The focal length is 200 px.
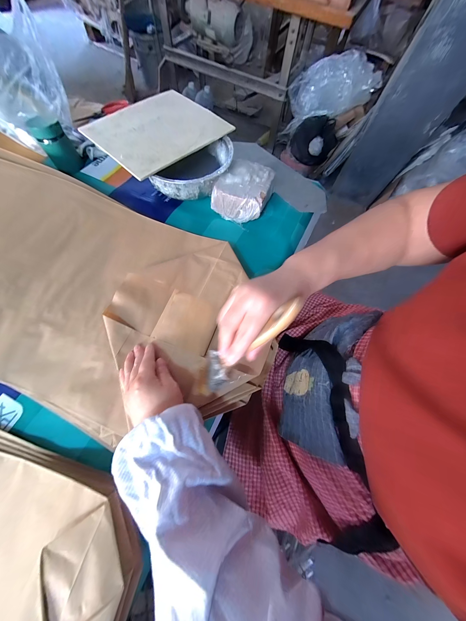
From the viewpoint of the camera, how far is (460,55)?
2.419 feet

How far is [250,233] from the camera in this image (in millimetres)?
478

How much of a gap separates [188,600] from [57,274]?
17.24 inches

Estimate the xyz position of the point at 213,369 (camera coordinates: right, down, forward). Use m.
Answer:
(-0.025, 0.073, 0.254)

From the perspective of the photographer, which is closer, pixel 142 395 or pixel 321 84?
pixel 142 395

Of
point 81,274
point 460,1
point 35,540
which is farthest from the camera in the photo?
point 460,1

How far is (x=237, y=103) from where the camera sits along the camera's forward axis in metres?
1.601

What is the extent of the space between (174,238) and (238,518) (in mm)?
422

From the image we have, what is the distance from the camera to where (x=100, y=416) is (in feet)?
0.958

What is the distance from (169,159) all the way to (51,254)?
0.993 ft

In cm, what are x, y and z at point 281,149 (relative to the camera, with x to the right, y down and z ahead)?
(37.6, -125.0, 158.6)

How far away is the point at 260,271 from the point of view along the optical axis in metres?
0.430

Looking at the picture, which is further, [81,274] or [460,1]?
[460,1]

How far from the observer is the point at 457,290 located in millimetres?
177

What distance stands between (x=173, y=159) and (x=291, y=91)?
1.667 meters

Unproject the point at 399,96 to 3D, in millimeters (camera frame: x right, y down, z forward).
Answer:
(709, -910, 868)

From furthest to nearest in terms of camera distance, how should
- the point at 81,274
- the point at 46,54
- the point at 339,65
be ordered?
1. the point at 339,65
2. the point at 46,54
3. the point at 81,274

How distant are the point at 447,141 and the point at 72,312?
1747mm

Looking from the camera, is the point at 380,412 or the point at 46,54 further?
the point at 46,54

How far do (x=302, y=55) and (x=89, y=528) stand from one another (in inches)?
95.71

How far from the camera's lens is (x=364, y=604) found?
0.762m

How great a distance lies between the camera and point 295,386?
323 millimetres

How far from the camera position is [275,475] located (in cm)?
33.5
